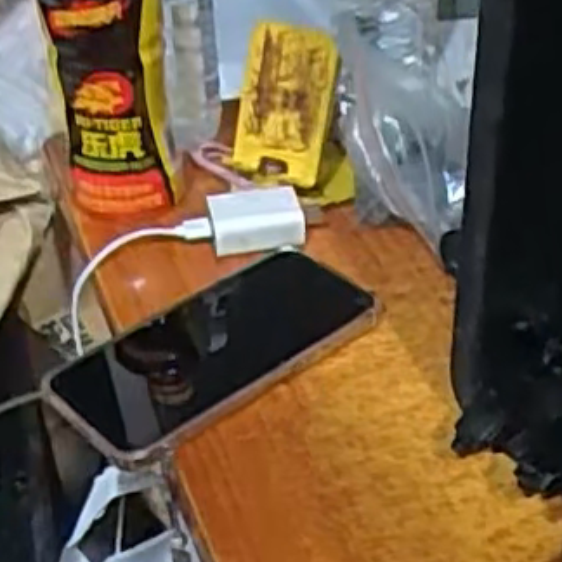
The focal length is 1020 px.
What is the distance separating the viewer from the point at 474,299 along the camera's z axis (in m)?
0.440

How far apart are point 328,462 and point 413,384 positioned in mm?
69

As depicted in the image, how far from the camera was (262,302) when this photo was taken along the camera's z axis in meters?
0.784

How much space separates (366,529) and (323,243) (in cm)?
22.2

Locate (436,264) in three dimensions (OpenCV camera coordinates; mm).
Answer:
(89, -9, 584)

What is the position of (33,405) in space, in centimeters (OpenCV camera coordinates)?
(-22.4, 11.4, 92.7)

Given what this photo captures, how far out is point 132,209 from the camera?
628 millimetres

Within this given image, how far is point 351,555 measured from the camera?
0.420 meters

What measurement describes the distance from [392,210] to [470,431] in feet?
0.649

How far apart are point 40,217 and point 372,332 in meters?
0.339

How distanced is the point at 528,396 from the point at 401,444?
0.219 ft

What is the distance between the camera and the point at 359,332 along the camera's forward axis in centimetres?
53.8

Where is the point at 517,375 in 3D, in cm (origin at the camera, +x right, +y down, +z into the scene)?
(10.5, 4.2, 44.4)

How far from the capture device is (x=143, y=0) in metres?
0.567

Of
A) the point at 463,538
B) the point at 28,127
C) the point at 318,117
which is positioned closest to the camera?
the point at 463,538

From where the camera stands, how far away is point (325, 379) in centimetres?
51.5

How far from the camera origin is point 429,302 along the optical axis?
1.841 feet

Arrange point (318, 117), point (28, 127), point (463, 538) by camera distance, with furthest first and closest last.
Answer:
point (28, 127)
point (318, 117)
point (463, 538)

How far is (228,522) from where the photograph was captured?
433mm

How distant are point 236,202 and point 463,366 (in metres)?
0.213

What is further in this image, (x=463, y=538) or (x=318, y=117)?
(x=318, y=117)
